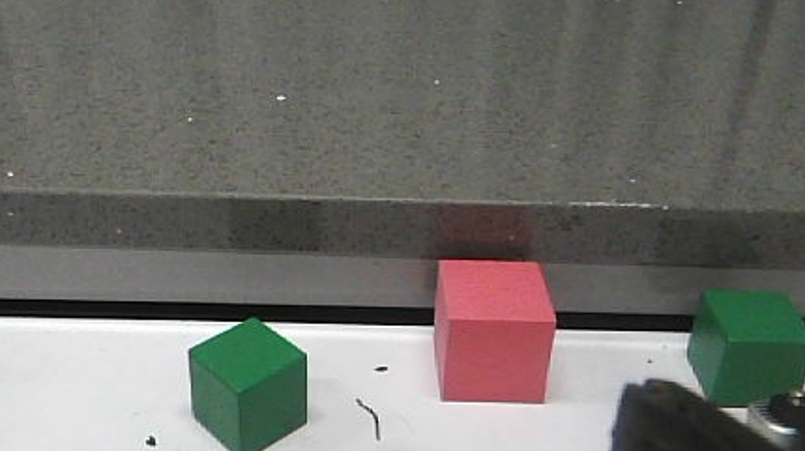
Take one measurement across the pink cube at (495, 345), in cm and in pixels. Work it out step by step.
Real span ≈ 8.2 cm
Endpoints: (495, 261), (495, 401)
Span in the image = 401 - 261 = 140 px
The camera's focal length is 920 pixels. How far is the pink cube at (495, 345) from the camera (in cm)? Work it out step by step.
Distance = focal length * real span / span in the image = 920 * 8.2 / 140 = 53.9 cm
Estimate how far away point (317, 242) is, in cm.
57.1
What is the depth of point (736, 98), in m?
0.68
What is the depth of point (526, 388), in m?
0.53
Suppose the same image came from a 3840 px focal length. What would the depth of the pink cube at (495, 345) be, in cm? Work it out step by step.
Distance = focal length * real span / span in the image = 3840 * 8.2 / 140 = 224.9 cm
